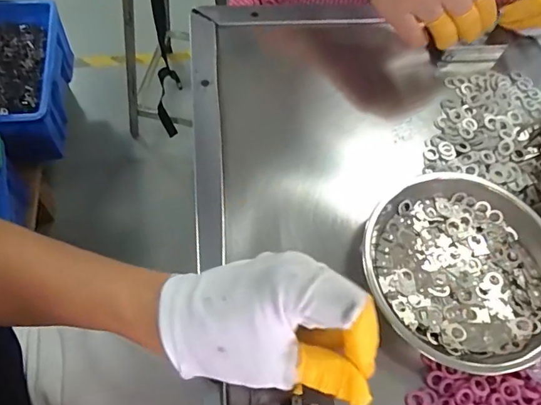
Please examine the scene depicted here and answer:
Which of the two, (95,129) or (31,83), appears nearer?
(31,83)

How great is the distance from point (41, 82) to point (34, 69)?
4.0cm

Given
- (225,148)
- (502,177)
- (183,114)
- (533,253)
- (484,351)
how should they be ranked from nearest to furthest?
(484,351) → (533,253) → (502,177) → (225,148) → (183,114)

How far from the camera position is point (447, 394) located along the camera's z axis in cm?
32.2

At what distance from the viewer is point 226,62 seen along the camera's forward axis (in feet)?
1.548

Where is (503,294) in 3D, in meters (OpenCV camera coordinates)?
(0.173, 0.069, 0.350)

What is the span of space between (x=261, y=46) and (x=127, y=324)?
0.312 meters

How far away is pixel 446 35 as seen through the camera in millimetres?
396

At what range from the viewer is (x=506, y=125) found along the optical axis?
1.384 ft

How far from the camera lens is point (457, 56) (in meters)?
0.459

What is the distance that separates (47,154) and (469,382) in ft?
3.231

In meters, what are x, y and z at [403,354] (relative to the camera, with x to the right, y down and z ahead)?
(0.109, 0.125, 0.384)

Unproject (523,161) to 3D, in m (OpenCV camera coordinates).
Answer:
(0.221, -0.036, 0.412)

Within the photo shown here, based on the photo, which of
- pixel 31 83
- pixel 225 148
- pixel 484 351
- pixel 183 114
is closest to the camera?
pixel 484 351

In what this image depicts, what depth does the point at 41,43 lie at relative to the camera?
1.068 meters

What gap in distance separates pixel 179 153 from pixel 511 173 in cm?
94.5

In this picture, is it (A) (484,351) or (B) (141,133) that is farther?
(B) (141,133)

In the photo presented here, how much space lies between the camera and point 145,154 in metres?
1.235

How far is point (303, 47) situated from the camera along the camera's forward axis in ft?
1.561

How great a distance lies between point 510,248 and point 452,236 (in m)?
0.044

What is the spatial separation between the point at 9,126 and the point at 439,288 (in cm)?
90.6

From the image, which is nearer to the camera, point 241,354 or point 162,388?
point 241,354

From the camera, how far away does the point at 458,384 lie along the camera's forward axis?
0.320 meters
